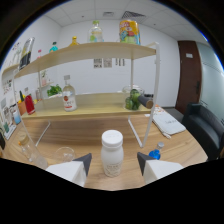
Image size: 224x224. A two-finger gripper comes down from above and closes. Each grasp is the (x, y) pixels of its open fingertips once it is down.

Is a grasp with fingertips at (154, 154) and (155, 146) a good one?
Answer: Yes

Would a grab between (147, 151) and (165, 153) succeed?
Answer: No

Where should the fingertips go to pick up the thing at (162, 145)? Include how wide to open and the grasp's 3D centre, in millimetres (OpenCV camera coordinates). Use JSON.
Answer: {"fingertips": [[155, 146], [155, 154]], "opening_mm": 33, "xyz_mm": [122, 106, 206]}

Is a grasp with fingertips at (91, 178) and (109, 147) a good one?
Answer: No

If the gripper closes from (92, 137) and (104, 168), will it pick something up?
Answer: No

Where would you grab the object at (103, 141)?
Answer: [[96, 148], [128, 148]]

